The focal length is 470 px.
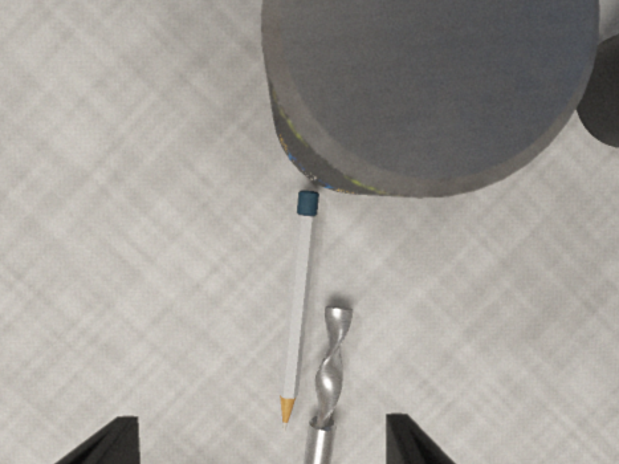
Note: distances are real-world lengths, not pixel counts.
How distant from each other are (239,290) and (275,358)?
0.117ft

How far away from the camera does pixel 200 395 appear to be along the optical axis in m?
0.214

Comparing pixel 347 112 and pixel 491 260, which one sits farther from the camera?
pixel 491 260

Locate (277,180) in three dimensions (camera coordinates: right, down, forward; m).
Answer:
(-0.014, -0.023, 0.207)

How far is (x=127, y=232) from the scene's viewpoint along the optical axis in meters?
0.206

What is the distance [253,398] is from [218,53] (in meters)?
0.155

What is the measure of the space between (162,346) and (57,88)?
0.121 m

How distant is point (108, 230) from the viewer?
205mm

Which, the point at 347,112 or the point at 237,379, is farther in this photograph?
the point at 237,379

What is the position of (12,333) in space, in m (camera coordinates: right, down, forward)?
(-0.133, 0.045, 0.207)

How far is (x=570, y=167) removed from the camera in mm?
214

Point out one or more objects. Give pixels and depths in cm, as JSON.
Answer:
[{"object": "can", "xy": [424, 77], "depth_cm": 9.8}, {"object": "pencil", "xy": [297, 301], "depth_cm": 20.4}]

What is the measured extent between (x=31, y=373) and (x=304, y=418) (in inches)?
4.94

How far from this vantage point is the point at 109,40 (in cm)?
19.8

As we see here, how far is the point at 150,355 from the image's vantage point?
0.211 m

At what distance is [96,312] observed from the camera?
20.8 cm

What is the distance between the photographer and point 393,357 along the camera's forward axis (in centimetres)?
21.7
